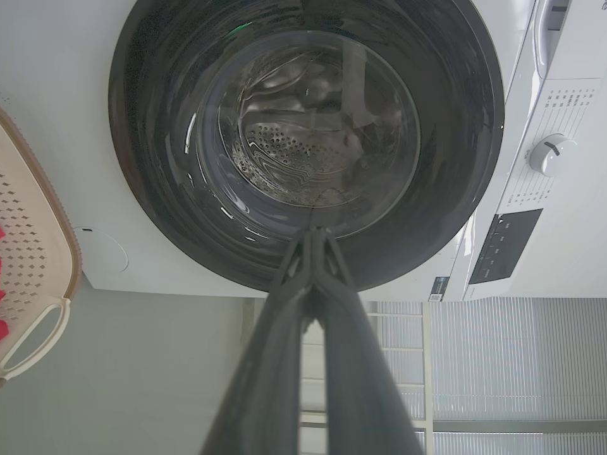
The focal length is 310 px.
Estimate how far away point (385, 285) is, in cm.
56.8
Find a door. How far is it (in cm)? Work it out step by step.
Location: (157, 157)
Edges: (114, 145), (499, 145)
Span in the image = 499 - 114 = 385 px
True span ≈ 49.3 cm
Depth = focal length × true span / span in the image = 310 × 49.3 / 385 = 39.7 cm
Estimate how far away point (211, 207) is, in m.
0.48
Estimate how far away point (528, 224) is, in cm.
50.8
